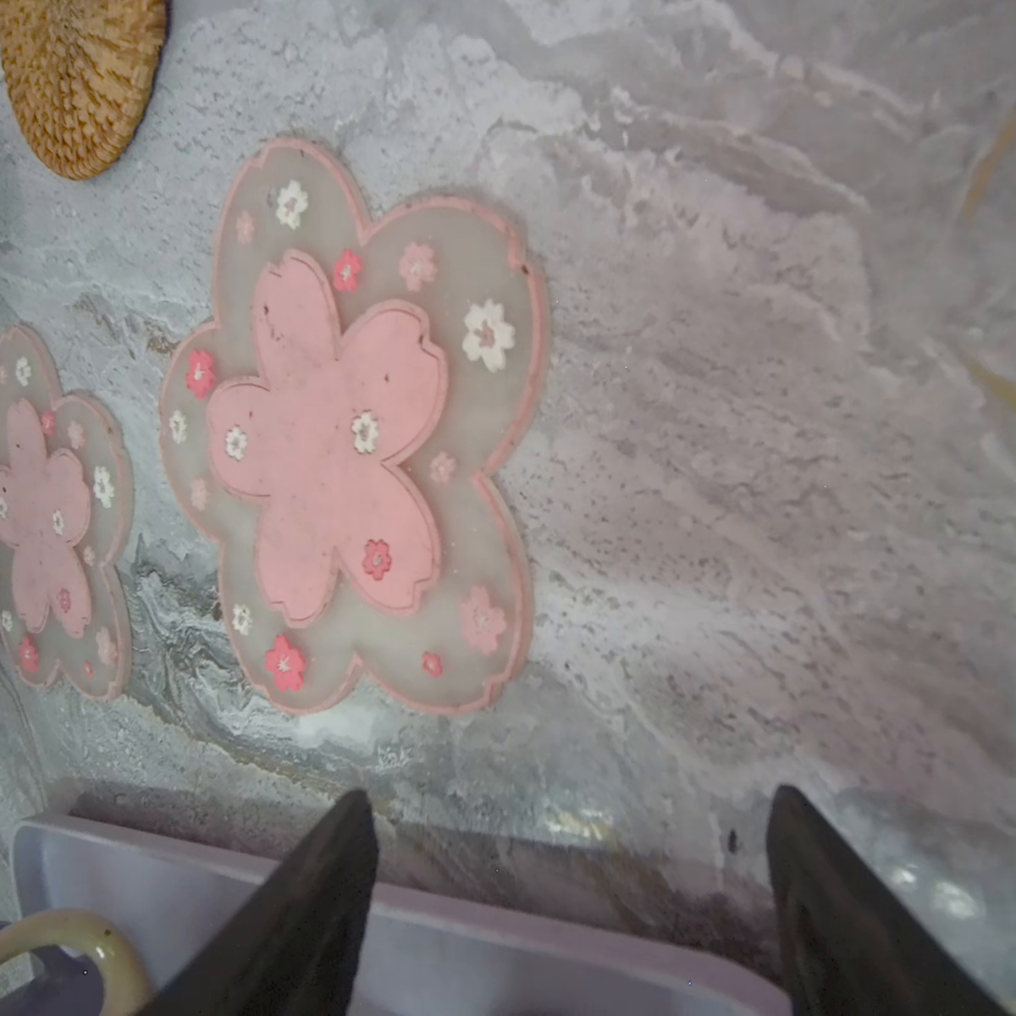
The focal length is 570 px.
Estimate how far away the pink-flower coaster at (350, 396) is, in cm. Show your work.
Physical size ≈ 12.9 cm
Opposite edges: (335, 702), (362, 204)
Apparent size = sqrt((362 - 335)^2 + (702 - 204)^2) = 499 px
Depth = focal length * physical size / apparent size = 570 * 12.9 / 499 = 14.7 cm
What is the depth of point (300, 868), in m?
0.075
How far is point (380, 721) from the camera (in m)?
0.163
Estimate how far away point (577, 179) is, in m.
0.119
